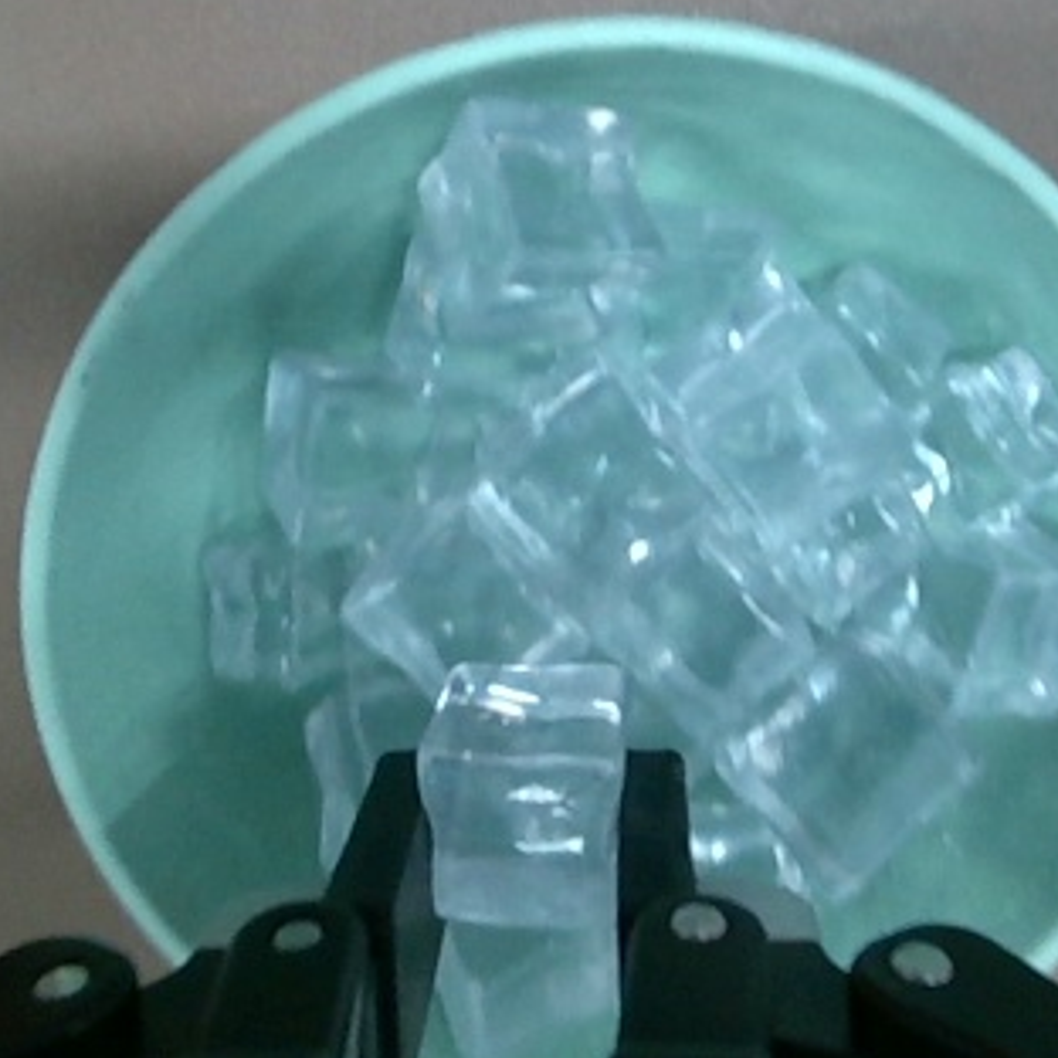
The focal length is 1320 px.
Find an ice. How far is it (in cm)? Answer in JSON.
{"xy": [520, 751], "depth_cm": 14.9}
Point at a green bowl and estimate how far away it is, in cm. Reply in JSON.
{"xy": [181, 768], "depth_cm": 16.2}
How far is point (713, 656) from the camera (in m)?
0.160
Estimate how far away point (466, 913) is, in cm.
14.8
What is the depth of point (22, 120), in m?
0.184
